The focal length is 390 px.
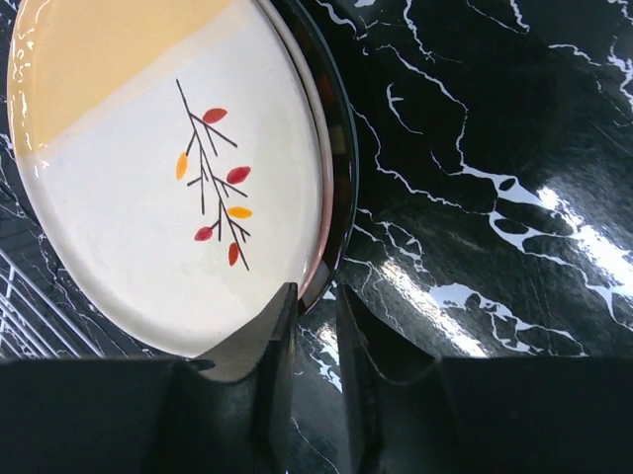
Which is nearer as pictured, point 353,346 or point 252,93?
point 353,346

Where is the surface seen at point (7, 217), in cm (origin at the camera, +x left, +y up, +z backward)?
(30.5, 2.3, -37.3)

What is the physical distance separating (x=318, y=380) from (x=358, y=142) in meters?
0.16

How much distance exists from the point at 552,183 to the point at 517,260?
3.8 centimetres

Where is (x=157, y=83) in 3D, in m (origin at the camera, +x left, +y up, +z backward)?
(0.075, 0.072, -0.176)

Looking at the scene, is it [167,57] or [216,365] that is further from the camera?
[167,57]

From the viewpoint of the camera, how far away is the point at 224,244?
0.611 feet

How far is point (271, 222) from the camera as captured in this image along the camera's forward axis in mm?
173

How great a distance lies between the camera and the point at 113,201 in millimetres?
219

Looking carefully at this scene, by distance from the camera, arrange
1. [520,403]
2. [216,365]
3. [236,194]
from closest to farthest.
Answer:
[520,403] < [216,365] < [236,194]

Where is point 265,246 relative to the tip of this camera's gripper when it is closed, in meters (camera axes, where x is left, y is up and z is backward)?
(0.023, 0.017, -0.028)

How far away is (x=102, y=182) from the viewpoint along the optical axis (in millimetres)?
219

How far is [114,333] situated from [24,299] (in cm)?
14.3

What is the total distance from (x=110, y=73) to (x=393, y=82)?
0.14 m

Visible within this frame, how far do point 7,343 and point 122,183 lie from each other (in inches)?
15.97

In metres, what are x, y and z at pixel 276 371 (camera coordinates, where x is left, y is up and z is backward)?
(0.009, -0.027, -0.079)

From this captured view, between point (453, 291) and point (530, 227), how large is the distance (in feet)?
0.16

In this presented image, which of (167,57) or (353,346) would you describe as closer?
(353,346)

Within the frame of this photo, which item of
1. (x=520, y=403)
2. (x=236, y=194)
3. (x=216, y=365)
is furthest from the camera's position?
(x=236, y=194)

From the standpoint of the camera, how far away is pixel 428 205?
0.628 ft

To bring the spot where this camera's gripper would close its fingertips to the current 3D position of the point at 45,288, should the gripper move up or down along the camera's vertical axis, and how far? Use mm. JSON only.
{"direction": "down", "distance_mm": 29}

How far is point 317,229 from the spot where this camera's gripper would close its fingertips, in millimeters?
29

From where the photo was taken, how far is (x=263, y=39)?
14.5 cm

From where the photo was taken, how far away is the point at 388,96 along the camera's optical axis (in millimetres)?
183

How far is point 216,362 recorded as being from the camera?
0.07 meters

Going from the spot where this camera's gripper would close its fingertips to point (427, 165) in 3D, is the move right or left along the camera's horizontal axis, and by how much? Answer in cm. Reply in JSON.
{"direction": "right", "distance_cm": 5.3}

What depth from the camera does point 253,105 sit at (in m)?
0.16
